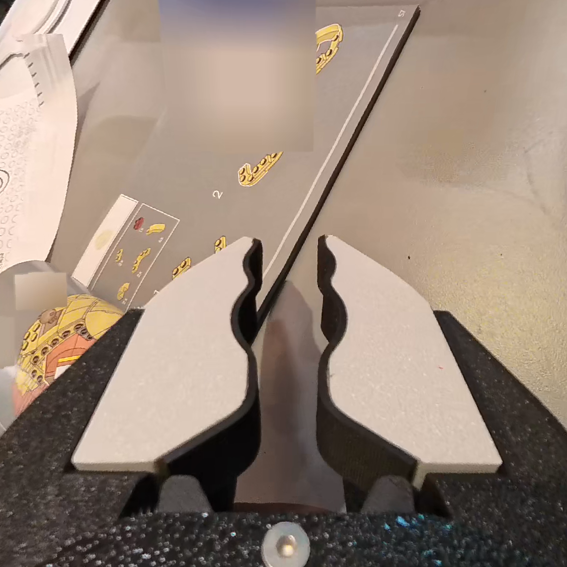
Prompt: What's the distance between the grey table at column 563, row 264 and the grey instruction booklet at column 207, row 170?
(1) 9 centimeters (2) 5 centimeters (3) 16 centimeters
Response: 3

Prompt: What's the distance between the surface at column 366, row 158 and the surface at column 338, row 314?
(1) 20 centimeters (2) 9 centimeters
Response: 2

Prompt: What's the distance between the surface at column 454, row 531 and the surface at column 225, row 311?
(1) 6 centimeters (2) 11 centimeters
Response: 1

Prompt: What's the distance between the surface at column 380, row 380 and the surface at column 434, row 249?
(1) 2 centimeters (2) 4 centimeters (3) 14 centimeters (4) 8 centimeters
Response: 4

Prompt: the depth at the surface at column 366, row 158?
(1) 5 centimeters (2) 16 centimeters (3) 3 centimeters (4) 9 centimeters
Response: 2

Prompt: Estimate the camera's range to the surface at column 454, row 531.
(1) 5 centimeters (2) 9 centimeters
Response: 1

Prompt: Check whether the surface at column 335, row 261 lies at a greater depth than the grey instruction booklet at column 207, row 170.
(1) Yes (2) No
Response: 2

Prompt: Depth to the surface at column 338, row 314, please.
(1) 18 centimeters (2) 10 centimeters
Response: 2

